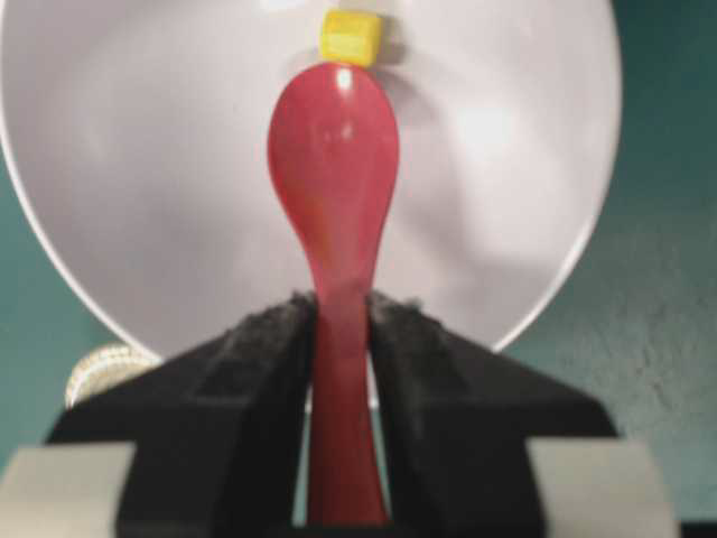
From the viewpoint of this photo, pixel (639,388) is 0.253 m away.
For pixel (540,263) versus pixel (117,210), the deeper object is pixel (117,210).
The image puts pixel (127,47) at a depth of 0.206 m.
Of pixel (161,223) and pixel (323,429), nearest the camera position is pixel (323,429).
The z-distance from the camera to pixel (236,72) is 0.223 m.
